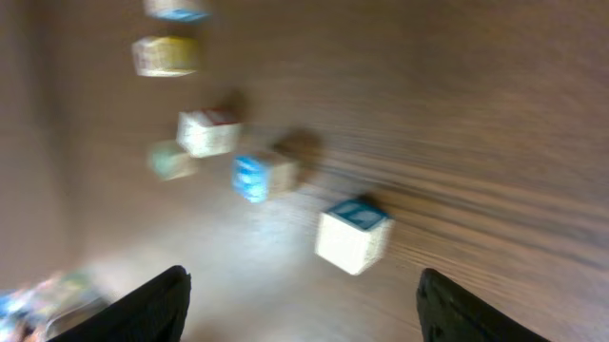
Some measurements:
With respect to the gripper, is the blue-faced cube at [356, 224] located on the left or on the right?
Right
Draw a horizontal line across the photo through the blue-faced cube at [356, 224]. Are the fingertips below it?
Yes
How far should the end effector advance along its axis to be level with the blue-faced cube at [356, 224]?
Roughly 3.0 inches
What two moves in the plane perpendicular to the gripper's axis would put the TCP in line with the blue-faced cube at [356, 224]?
Right by 1.2 inches / down by 1.2 inches
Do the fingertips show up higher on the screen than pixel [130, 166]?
No
